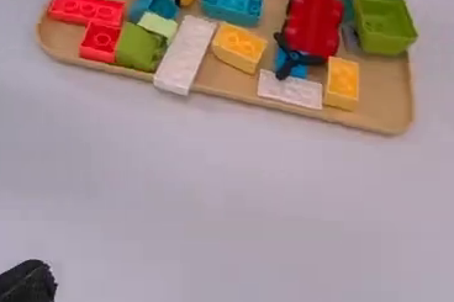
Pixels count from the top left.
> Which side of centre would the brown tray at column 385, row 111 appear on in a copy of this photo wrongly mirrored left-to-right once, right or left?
left
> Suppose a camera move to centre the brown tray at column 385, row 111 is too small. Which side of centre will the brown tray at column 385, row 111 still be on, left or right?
right
